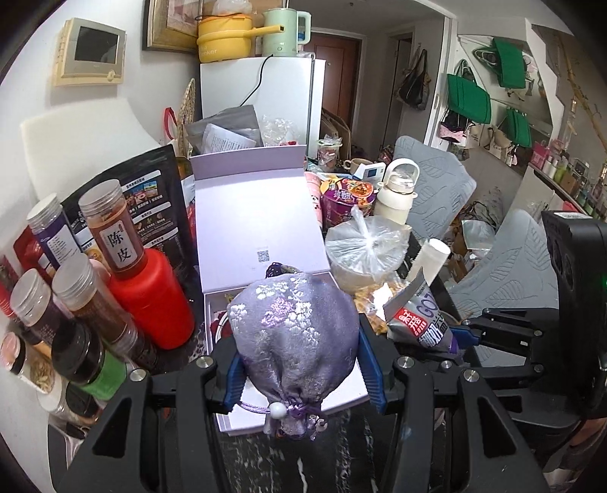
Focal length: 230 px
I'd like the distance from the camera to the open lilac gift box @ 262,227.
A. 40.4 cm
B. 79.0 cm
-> A.
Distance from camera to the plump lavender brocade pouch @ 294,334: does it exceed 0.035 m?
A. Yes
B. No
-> A.
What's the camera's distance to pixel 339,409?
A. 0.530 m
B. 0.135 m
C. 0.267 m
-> C.
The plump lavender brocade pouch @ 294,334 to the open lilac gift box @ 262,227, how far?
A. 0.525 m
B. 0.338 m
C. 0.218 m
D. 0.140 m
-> B.
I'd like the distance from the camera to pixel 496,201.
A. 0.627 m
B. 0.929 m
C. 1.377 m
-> C.
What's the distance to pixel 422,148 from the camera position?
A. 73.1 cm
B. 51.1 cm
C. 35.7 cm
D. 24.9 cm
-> A.
